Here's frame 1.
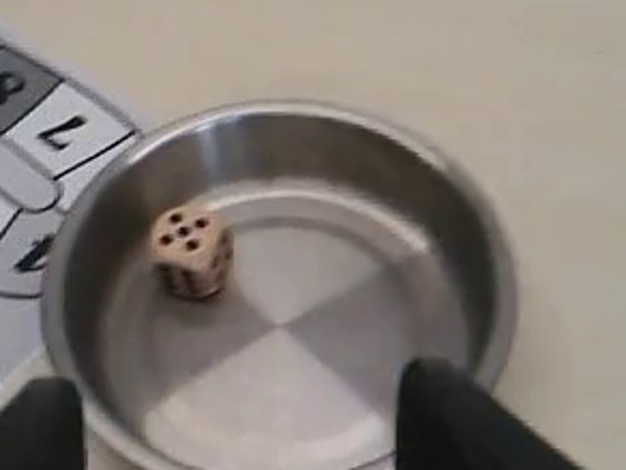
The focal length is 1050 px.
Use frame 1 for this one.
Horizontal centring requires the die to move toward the right.
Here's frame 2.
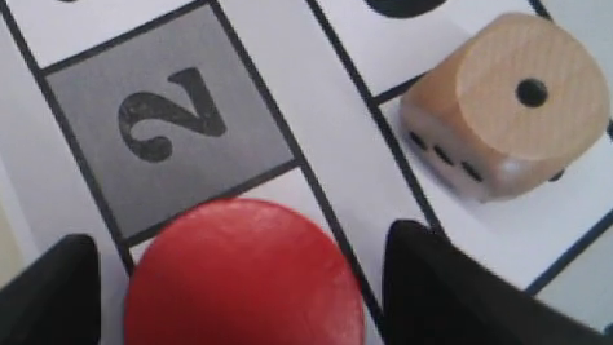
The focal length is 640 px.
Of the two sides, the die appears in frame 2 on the right.
